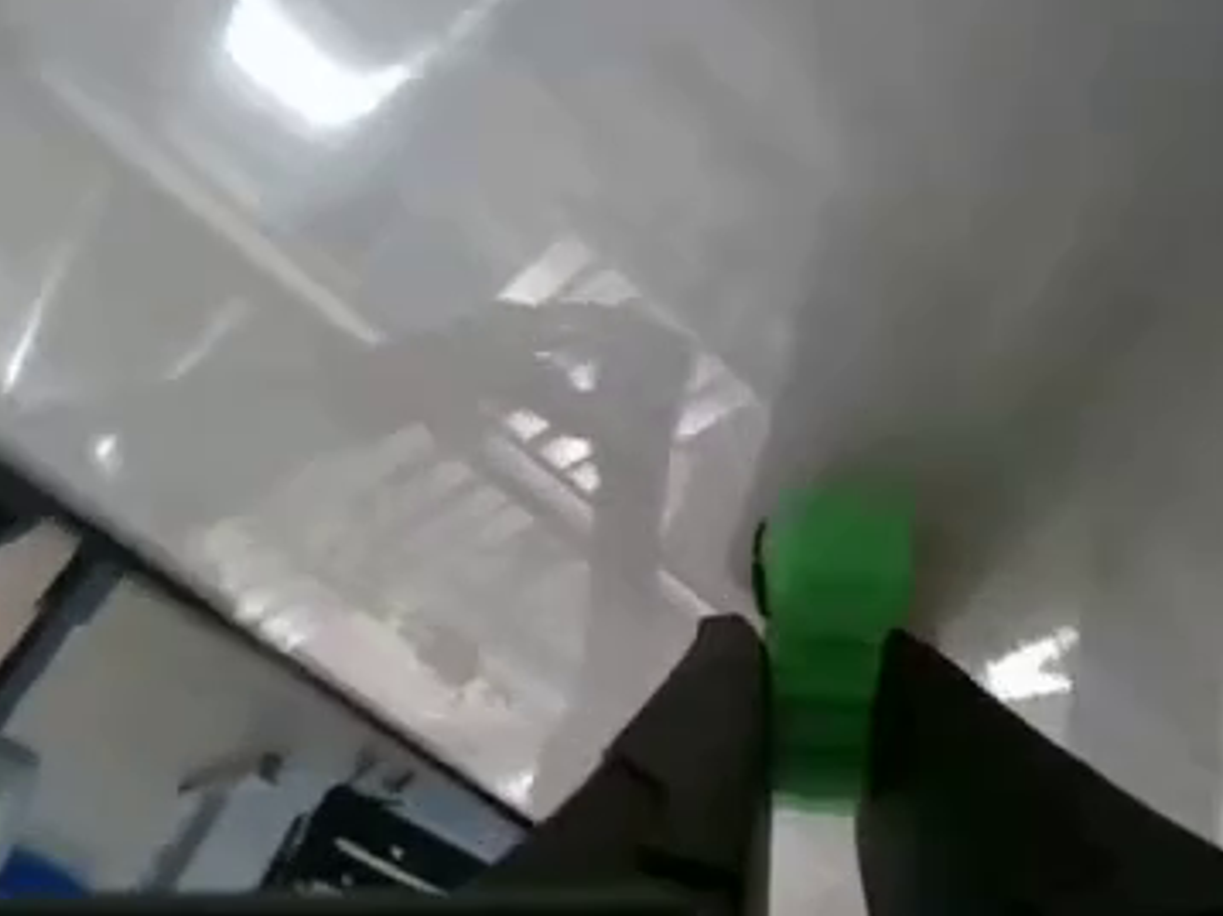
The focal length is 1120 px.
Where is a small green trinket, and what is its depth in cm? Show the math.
Location: (831, 620)
Endpoints: (835, 483), (835, 815)
Size in pixels = 815 - 483 = 332 px
Real size ≈ 3.0 cm
Depth = focal length * real size / size in pixels = 1120 * 3.0 / 332 = 10.1 cm
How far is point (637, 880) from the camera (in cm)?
6.0
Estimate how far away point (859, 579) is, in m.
0.096
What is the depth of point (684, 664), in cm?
9.4
